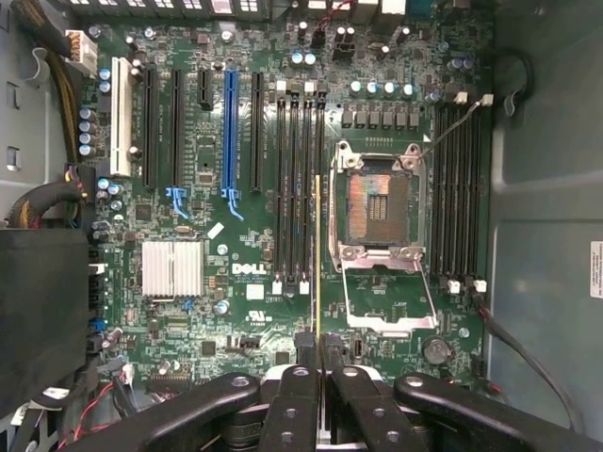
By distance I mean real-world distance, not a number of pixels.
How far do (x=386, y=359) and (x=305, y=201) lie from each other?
14.5 cm

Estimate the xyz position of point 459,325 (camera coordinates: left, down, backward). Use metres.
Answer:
(-0.130, 0.078, -0.303)

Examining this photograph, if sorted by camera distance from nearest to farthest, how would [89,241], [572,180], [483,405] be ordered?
[483,405] → [572,180] → [89,241]

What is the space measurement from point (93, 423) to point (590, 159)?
1.259 ft

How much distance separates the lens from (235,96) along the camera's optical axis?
0.934ft

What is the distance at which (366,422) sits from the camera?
0.082 metres

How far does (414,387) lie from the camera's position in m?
0.101

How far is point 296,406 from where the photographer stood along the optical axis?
0.088 metres

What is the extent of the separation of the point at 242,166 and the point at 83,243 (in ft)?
0.415

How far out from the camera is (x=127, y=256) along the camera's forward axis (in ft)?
0.951

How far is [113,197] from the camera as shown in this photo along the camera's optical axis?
287 mm

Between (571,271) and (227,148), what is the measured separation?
24.2 centimetres

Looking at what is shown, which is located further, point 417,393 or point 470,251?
point 470,251

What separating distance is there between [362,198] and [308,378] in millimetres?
204

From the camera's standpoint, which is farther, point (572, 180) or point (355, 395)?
point (572, 180)

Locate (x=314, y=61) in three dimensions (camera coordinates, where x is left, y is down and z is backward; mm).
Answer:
(-11, -130, -284)

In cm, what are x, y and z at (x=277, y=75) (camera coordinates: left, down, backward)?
(1.8, -12.1, -29.0)

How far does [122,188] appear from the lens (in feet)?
0.942

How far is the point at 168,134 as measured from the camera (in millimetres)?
287

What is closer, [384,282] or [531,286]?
[531,286]

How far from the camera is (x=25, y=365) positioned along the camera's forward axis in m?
0.206

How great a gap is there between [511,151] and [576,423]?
0.185 metres

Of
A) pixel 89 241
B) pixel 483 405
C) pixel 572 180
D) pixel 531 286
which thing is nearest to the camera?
pixel 483 405
